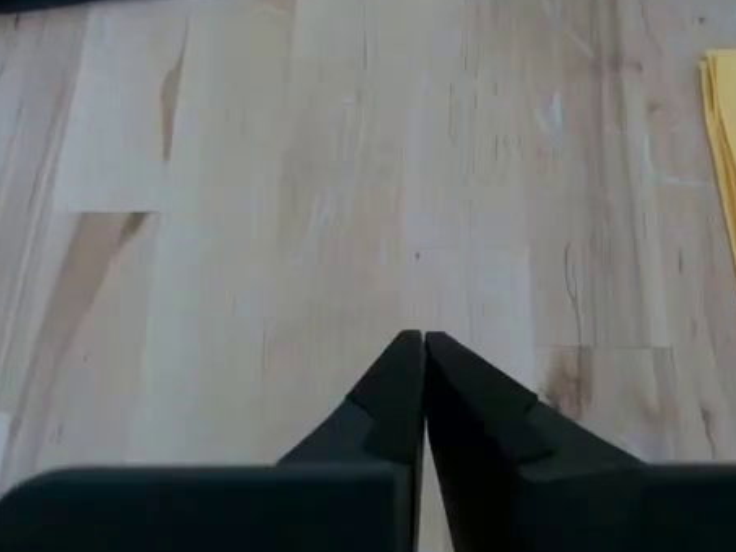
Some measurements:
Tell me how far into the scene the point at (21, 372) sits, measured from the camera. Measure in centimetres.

18.5 centimetres

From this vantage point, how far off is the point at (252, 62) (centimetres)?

20.8 centimetres

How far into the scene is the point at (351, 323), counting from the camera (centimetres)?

17.7 centimetres

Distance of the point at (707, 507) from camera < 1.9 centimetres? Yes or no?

No

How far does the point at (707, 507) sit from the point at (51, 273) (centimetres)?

21.2 centimetres

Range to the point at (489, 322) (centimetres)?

17.2 centimetres

